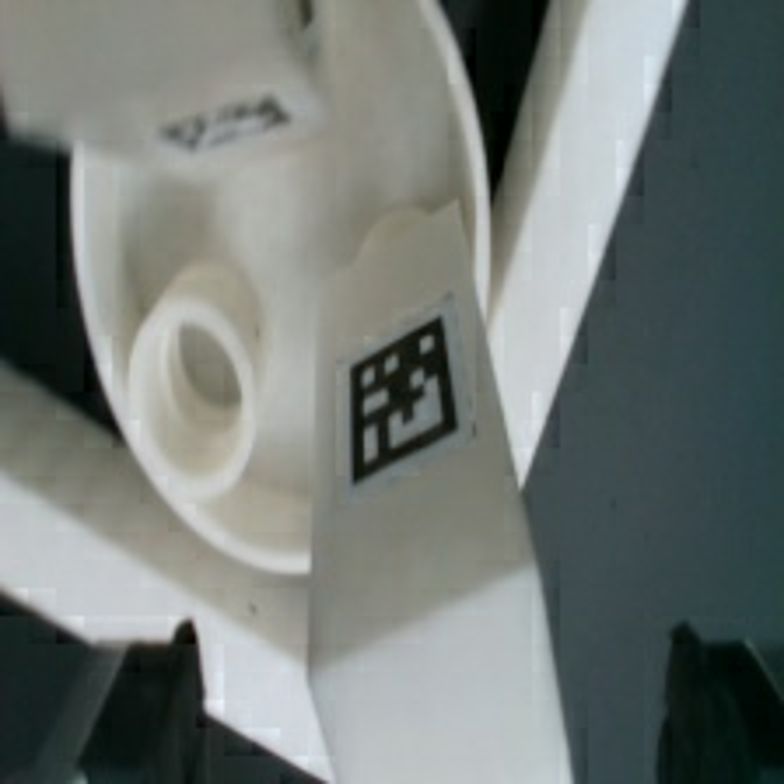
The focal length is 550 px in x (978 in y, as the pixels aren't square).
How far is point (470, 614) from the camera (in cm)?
8.0
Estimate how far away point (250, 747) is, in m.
0.203
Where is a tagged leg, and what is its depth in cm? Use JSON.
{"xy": [421, 526], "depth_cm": 9.0}
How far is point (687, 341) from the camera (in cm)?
17.8
